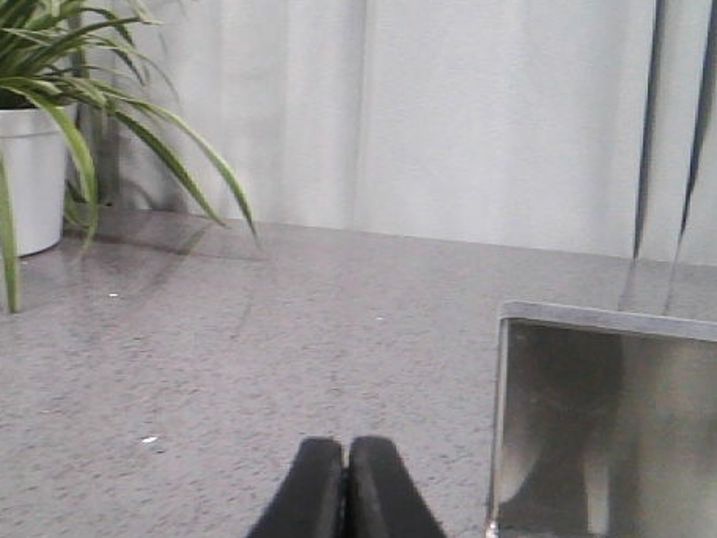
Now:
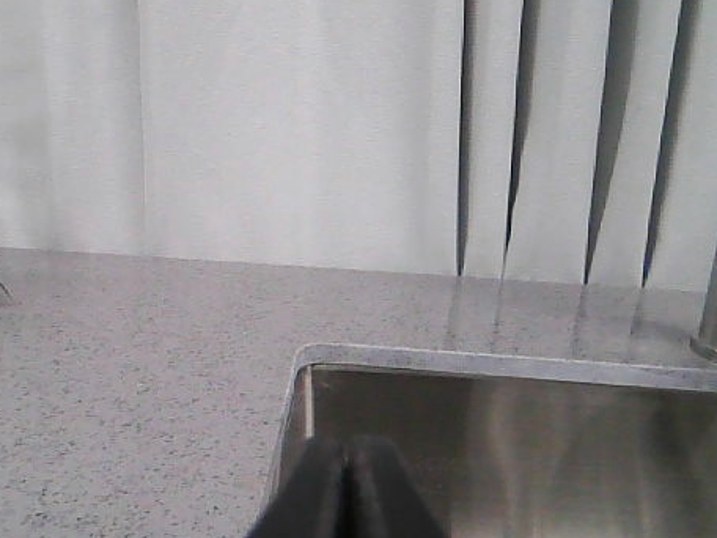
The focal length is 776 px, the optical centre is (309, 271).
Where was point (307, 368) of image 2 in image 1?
[505, 321]
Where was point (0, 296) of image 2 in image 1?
[250, 253]
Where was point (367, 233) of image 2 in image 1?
[550, 217]
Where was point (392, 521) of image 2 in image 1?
on the gripper
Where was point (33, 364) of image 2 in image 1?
[293, 300]
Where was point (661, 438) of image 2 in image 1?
out of view
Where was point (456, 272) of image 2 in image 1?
[632, 255]
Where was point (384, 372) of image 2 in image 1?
[572, 328]
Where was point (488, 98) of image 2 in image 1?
[672, 100]
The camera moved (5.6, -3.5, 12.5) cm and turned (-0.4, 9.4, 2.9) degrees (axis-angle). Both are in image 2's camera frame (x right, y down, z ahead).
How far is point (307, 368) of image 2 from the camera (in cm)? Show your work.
Same point in image 1: (505, 321)
Lens distortion: small
Corrected for the turn = (505, 321) rotated by (0.4, -9.4, -2.9) degrees = (376, 308)
Parallax in x = 376 - 307 = 69 px
Pixels from centre = 376 - 309 = 67 px
Depth = (focal length × move right - pixels from centre × move ahead) / parallax = (776 × 5.6 - 67 × 12.5) / 69 = (4345.6 - 837.5) / 69 = 3508.1 / 69 = 50.8 cm
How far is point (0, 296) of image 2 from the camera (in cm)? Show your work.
Same point in image 1: (250, 253)
Lens distortion: small
Corrected for the turn = (250, 253) rotated by (0.4, -9.4, -2.9) degrees = (118, 253)
Parallax in x = 118 - 0 = 118 px
Pixels from centre = 118 - 309 = -191 px
Depth = (focal length × move right - pixels from centre × move ahead) / parallax = (776 × 5.6 - (-191) × 12.5) / 118 = (4345.6 - (-2387.5)) / 118 = 6733.1 / 118 = 57.1 cm
